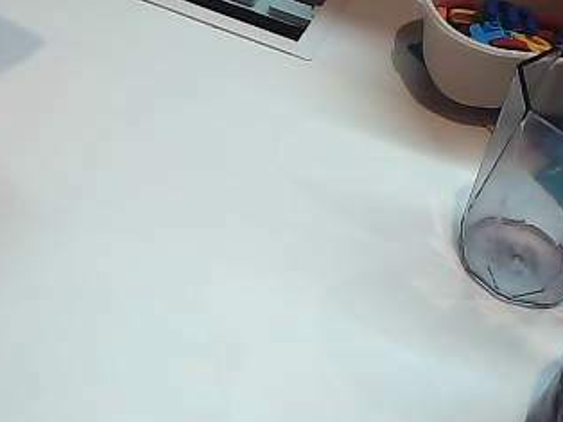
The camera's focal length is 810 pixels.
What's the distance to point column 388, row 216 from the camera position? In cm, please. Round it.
43
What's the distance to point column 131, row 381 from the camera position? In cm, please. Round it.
33
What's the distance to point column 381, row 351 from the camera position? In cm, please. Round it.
37
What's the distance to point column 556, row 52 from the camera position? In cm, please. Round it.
38
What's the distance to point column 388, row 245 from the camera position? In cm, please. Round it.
41
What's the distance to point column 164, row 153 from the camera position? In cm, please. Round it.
43
